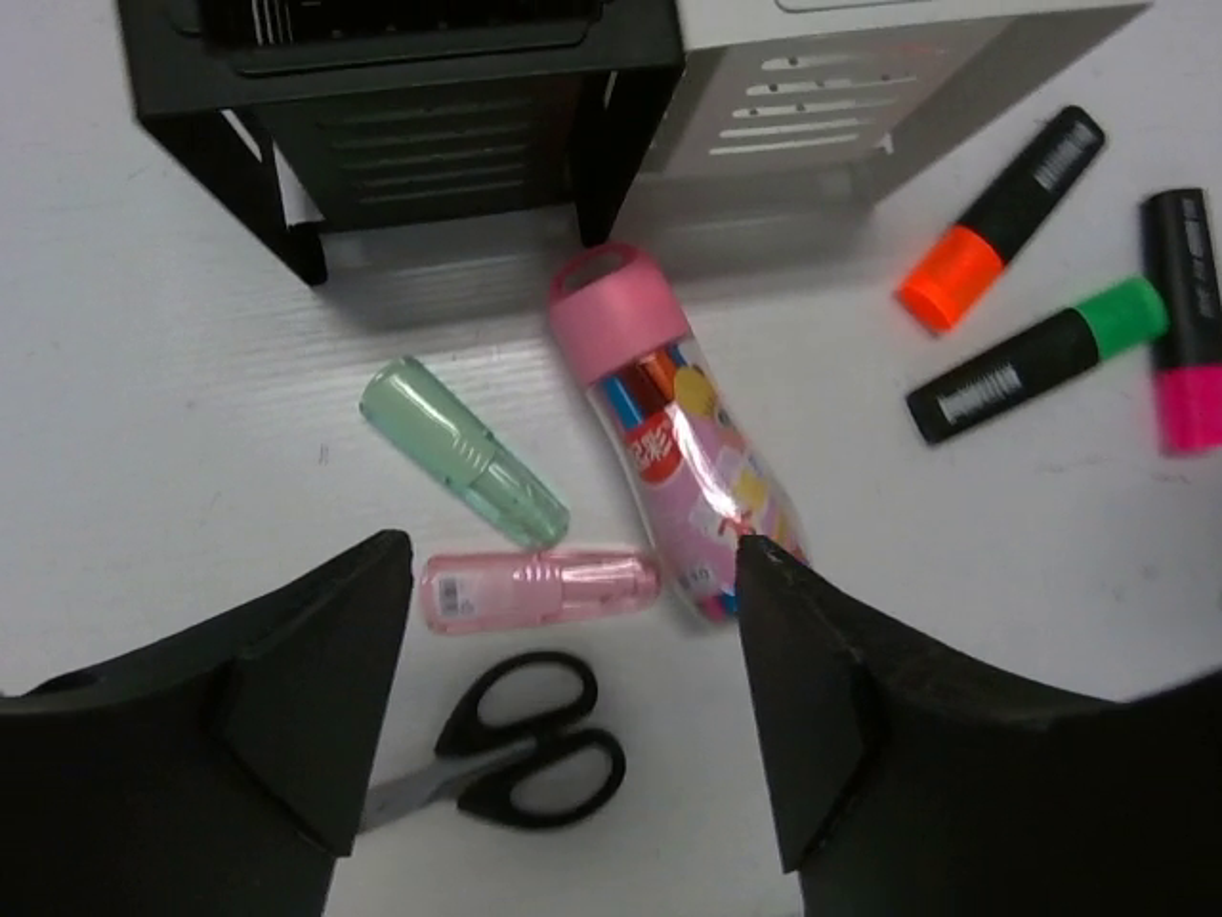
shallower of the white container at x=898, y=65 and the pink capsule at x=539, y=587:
the white container
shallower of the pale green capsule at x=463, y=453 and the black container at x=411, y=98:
the black container
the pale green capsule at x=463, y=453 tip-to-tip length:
9 cm
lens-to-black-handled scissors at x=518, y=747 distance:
27 cm
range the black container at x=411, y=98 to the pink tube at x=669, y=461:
13 cm
